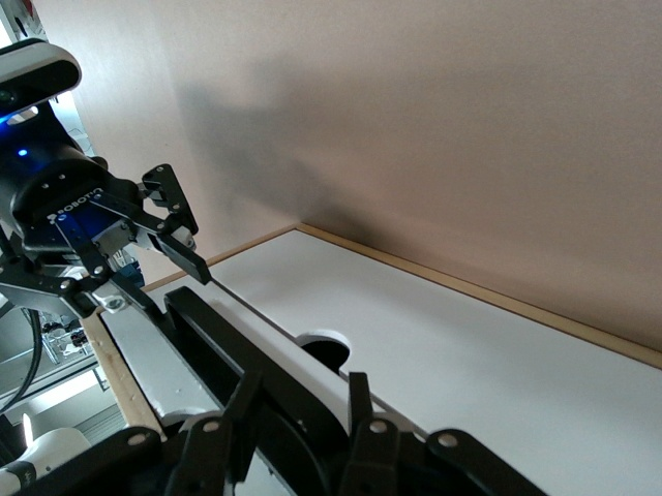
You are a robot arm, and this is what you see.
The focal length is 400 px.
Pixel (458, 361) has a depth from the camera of 7.9 in.
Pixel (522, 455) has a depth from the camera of 6.0 in.
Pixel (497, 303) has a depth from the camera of 9.4 in.
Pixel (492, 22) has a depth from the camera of 7.5 in.
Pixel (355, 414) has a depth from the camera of 5.0 in.
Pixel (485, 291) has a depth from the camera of 9.9 in.
